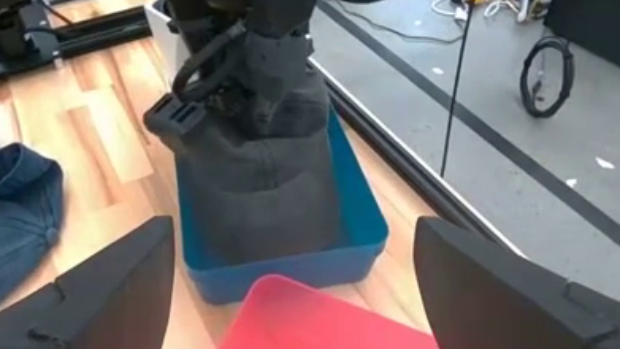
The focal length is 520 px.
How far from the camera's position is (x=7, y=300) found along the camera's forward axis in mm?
471

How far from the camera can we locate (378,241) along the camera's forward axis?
0.481 m

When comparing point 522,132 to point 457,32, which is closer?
point 522,132

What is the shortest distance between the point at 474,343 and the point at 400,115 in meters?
2.049

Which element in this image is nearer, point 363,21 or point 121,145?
point 121,145

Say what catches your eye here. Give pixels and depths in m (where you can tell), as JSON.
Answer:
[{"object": "blue bin", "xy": [363, 240]}, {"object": "grey hat", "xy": [264, 172], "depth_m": 0.478}]

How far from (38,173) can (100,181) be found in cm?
7.0

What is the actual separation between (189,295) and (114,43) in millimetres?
493

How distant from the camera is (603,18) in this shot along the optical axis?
2319 millimetres

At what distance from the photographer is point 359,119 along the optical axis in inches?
26.03

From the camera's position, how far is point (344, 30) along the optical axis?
255.4 centimetres

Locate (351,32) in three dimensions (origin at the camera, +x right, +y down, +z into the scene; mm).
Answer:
(198, -705, 2556)

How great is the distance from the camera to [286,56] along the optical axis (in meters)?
0.399

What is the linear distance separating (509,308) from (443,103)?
2164mm

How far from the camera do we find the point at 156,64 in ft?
2.494

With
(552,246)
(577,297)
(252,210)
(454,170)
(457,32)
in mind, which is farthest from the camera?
(457,32)

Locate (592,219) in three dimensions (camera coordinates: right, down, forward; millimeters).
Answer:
(891, 141, 1747)

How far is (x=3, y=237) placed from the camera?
498 millimetres
